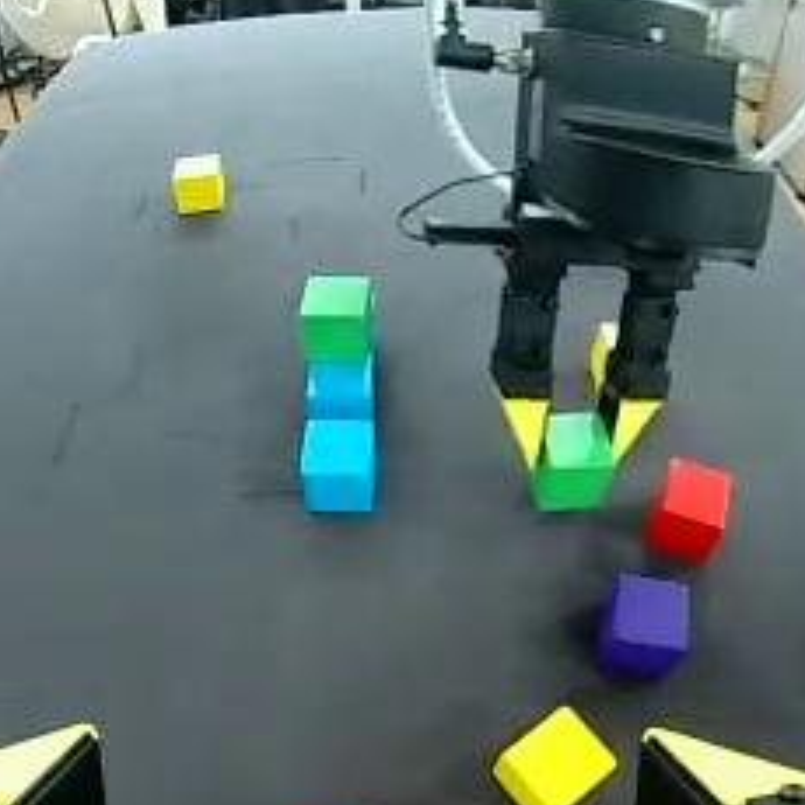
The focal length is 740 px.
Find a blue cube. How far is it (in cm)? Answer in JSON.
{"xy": [337, 446], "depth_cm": 32.2}
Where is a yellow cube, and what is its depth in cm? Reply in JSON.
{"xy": [554, 761], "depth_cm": 23.6}
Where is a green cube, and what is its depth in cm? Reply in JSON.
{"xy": [337, 299], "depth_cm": 33.4}
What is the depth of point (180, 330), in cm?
41.5
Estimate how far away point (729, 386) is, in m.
0.374
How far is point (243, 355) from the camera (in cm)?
40.0
